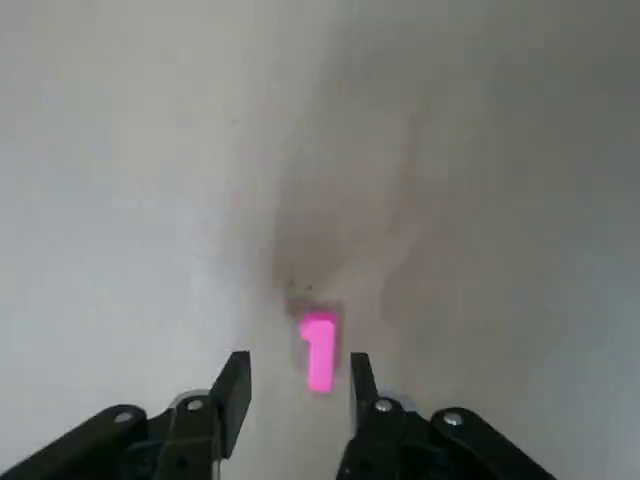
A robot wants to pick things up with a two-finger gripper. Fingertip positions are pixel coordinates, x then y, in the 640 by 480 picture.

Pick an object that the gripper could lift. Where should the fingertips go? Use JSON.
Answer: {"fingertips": [[279, 344], [358, 349]]}

